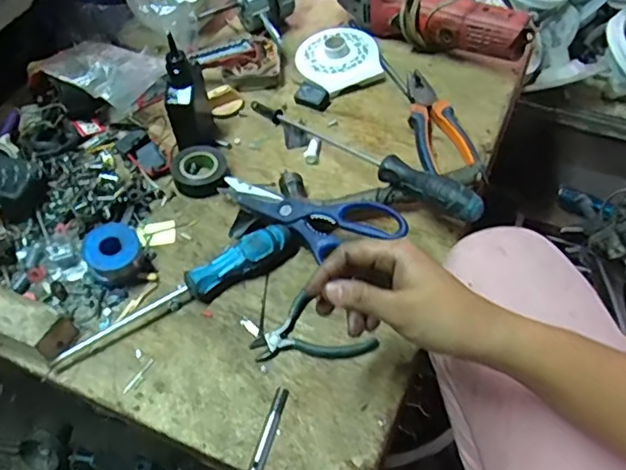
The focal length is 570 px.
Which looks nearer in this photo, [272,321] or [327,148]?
[272,321]

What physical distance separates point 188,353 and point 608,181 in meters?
0.669

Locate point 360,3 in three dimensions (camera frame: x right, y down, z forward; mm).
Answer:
(62, -305, 756)

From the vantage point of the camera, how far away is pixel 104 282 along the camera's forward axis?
566mm

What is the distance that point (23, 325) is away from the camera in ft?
1.658

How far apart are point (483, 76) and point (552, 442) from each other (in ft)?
1.512

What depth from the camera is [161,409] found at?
1.612 feet

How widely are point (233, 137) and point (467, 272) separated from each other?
33.7cm

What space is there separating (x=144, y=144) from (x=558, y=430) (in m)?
0.505

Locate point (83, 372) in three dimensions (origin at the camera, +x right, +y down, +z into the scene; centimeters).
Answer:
(-20.8, 12.5, 51.3)

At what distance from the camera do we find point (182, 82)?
0.623m

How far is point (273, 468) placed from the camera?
18.00 inches

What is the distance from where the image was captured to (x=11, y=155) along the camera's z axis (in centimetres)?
63.6

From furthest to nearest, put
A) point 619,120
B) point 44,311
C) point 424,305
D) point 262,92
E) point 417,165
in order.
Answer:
point 619,120
point 262,92
point 417,165
point 44,311
point 424,305

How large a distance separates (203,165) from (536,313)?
0.381 m

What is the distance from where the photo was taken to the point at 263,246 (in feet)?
1.827

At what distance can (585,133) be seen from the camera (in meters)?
0.864

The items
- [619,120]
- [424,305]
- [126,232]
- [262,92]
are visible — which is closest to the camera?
[424,305]

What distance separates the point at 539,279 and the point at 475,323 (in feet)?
0.455

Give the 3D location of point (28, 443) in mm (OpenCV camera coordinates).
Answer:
(-377, 276, 750)

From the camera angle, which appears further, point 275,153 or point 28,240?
point 275,153

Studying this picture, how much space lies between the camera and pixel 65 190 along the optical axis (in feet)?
1.966

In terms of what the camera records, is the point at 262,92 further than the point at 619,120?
No
